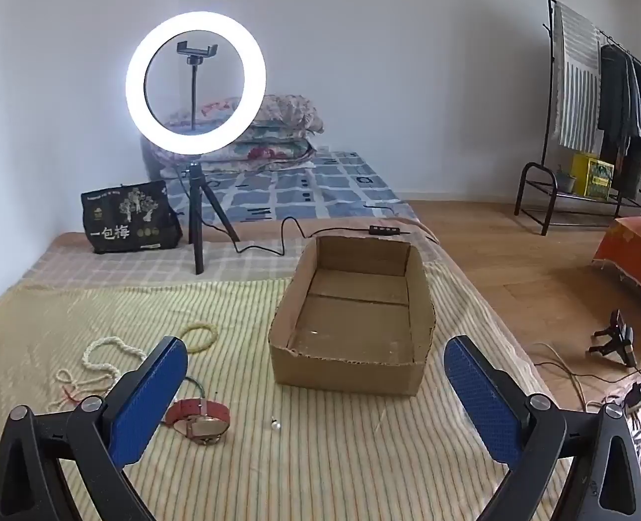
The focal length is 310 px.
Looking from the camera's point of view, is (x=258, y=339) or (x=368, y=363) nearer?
(x=368, y=363)

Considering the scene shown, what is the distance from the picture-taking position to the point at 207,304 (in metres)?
0.45

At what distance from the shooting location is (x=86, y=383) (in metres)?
0.29

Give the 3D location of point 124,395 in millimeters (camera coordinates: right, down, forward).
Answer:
(-54, 38, 66)

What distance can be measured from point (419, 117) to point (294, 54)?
814 mm

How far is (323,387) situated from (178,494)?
0.632ft

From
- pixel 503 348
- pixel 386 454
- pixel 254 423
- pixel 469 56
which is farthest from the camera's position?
pixel 469 56

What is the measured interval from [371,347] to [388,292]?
0.13 meters

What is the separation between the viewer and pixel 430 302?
1.158ft

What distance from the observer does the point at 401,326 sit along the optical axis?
0.40m

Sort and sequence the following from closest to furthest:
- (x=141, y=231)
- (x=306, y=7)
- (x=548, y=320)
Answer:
1. (x=141, y=231)
2. (x=548, y=320)
3. (x=306, y=7)

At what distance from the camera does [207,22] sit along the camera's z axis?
353 millimetres

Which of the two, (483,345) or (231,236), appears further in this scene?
(231,236)

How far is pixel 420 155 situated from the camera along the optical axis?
1742 mm

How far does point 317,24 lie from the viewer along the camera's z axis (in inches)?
51.71

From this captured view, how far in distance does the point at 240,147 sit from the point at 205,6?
1006mm

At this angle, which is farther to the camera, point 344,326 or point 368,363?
point 344,326

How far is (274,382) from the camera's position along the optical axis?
12.83 inches

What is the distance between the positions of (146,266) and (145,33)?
1171mm

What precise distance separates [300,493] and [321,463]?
0.04 metres

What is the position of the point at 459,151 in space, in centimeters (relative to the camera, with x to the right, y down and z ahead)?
(89.4, -68.8, 172.9)

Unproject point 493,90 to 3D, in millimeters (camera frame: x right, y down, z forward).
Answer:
(1115, -1073, 1508)

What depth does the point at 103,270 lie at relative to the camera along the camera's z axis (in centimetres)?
51.8
